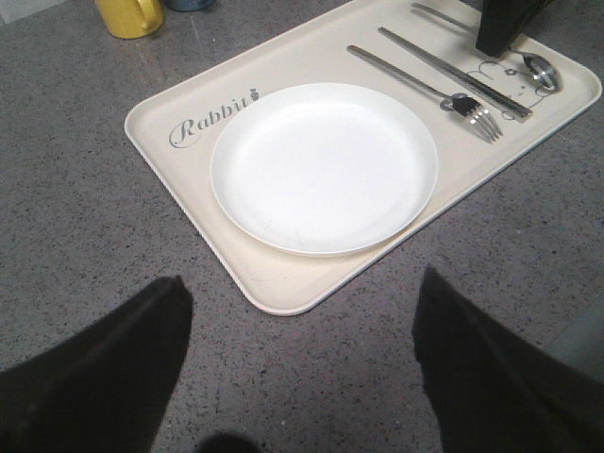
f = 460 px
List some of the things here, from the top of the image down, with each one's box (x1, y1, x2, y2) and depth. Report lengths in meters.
beige tray: [125, 0, 601, 315]; 0.433 m
silver spoon: [411, 3, 562, 92]; 0.435 m
silver knife: [378, 27, 532, 122]; 0.416 m
silver fork: [347, 45, 503, 143]; 0.414 m
white plate: [210, 83, 438, 256]; 0.390 m

